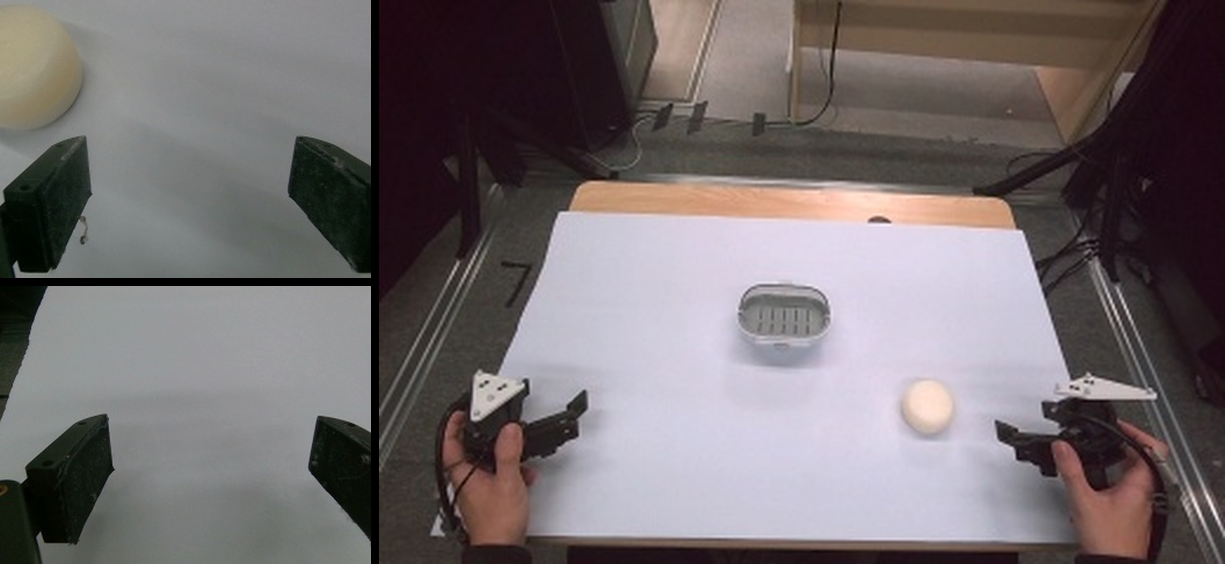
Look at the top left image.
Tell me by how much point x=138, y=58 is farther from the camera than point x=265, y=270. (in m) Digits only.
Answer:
0.041
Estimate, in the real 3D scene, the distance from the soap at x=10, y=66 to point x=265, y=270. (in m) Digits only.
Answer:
0.151
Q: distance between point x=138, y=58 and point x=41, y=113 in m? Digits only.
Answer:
0.065
